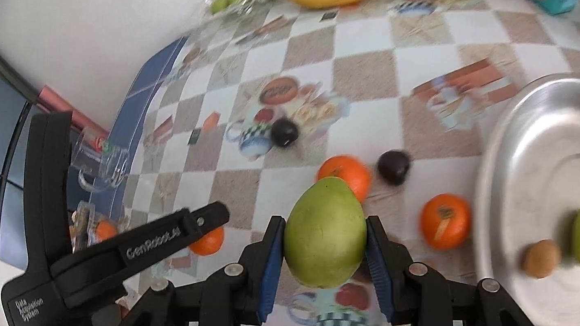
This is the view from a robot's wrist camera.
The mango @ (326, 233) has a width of 1.4 inches.
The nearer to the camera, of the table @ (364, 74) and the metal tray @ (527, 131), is the metal tray.
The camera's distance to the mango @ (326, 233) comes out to 3.8 inches.
